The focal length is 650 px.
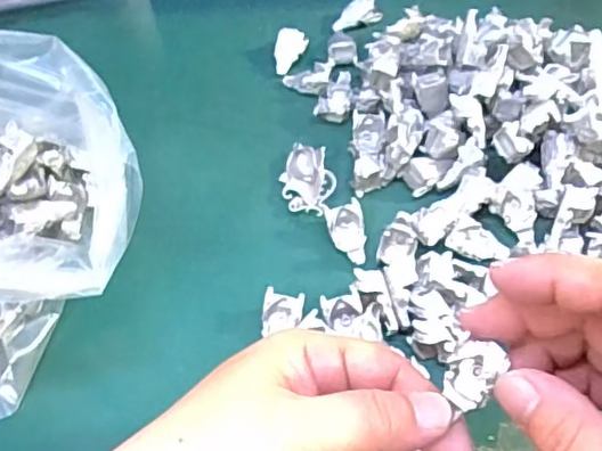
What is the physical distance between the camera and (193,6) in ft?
1.49

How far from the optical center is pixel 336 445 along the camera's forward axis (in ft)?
0.65

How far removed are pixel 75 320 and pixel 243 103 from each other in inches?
6.36

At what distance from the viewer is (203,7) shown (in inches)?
17.79

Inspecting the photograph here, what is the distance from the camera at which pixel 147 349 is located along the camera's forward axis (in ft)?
1.01

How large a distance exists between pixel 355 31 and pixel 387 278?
0.632ft

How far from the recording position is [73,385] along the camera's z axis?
0.30 m

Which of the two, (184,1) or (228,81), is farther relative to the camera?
(184,1)

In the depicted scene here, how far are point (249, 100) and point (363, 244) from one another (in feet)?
0.41

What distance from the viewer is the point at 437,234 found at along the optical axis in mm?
320

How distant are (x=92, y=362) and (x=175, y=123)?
0.15 meters

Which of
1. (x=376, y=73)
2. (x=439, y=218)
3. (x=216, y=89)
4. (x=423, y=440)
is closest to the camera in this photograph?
(x=423, y=440)

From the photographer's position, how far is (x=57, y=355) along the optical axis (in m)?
0.31

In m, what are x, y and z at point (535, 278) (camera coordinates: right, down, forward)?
(0.068, 0.015, 0.190)

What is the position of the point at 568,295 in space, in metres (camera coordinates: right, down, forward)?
(0.075, 0.020, 0.184)

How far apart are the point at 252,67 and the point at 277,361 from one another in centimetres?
24.1

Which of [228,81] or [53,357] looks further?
[228,81]

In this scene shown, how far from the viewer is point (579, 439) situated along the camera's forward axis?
17.9cm

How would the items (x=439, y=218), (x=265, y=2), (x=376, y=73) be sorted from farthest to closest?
(x=265, y=2) → (x=376, y=73) → (x=439, y=218)

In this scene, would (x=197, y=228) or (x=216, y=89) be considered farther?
(x=216, y=89)

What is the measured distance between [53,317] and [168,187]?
9.0cm

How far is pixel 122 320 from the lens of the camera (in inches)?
12.45

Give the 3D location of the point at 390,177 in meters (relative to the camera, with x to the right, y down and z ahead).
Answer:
(0.048, -0.026, 0.350)
